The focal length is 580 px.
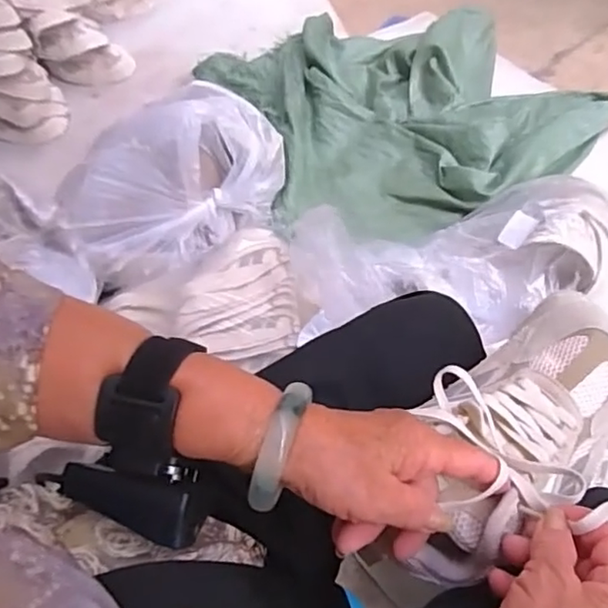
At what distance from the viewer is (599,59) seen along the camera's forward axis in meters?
1.15

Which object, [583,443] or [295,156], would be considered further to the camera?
[295,156]

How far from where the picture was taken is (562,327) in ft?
1.25

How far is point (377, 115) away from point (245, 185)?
1.201 feet

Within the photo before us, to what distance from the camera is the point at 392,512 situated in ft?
0.90

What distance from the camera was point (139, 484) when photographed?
296 mm

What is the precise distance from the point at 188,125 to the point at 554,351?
24.67 inches

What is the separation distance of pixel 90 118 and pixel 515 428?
4.490 feet

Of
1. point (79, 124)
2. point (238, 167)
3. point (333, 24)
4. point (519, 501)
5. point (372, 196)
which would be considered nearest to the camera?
point (519, 501)

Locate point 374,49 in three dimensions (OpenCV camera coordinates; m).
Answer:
(0.156, -0.519, 1.261)

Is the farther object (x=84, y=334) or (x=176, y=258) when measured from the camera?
(x=176, y=258)

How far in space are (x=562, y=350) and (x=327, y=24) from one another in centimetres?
113.0

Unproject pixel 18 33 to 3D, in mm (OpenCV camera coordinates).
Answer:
(-533, -510, 1291)

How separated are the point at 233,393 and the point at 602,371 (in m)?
0.24

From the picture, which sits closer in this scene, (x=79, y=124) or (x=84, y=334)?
(x=84, y=334)

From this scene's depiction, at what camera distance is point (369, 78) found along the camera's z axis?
120.1 cm

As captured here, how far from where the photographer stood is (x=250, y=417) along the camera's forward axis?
27.8 centimetres

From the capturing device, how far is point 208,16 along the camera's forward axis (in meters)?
1.55

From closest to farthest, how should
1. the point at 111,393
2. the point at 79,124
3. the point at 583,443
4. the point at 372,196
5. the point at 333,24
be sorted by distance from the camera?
the point at 111,393, the point at 583,443, the point at 372,196, the point at 333,24, the point at 79,124

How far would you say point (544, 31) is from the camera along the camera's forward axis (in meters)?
1.20

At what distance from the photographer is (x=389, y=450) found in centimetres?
27.8

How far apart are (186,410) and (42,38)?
1.39 metres

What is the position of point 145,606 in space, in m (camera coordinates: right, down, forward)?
(-0.073, 0.143, 0.274)
